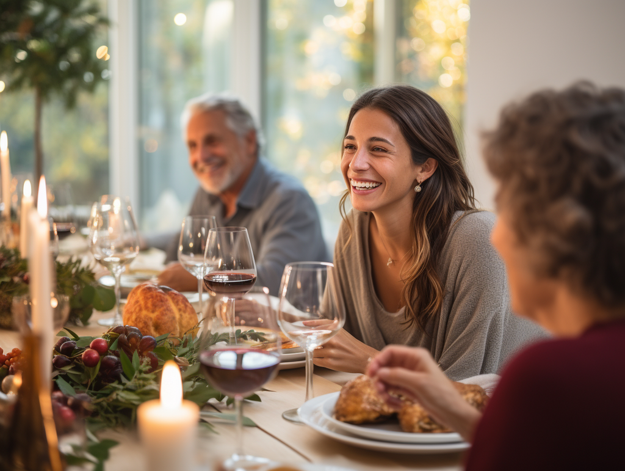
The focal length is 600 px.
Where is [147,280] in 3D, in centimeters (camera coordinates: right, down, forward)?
(-57, 15, 209)

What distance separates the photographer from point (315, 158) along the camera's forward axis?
4.55 meters

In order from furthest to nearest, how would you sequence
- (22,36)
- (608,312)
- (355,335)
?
(22,36), (355,335), (608,312)

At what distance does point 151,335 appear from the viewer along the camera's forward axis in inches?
48.5

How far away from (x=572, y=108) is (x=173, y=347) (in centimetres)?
81

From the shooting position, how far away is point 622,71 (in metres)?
2.24

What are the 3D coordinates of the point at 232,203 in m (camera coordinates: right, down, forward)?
(-0.44, -0.18, 3.26)

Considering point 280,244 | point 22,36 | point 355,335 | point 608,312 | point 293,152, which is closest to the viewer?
point 608,312

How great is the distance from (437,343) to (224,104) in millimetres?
2130

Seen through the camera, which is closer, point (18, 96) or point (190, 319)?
point (190, 319)

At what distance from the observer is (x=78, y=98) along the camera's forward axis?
4.78 metres

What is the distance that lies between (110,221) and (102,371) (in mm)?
656

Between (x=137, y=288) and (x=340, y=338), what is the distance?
0.49 meters

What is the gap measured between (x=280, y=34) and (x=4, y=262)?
3.61 metres

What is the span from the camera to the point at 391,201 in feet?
5.47

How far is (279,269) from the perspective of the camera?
105 inches

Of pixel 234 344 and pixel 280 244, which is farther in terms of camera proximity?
pixel 280 244

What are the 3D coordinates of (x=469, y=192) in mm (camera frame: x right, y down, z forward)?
(463, -126, 1766)

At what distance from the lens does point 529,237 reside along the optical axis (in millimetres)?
666

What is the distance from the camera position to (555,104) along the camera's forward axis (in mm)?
655

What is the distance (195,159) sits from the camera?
10.8ft

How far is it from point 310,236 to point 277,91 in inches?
94.4

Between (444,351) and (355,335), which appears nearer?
(444,351)
